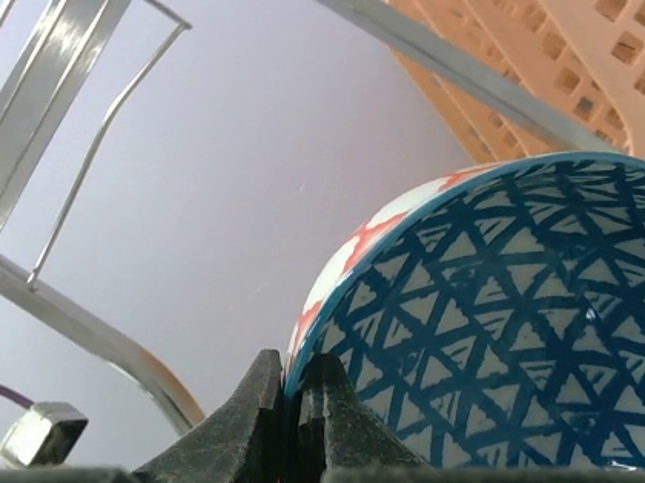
How big is the depth gap between the spot at (476, 144) and the spot at (527, 322)?
Answer: roughly 446 mm
Between the spot at (404, 166) and the spot at (476, 144), what's the distance?
Answer: roughly 83 mm
Quick one: how much further out is the spot at (404, 166) than the spot at (475, 241)?
Answer: roughly 502 mm
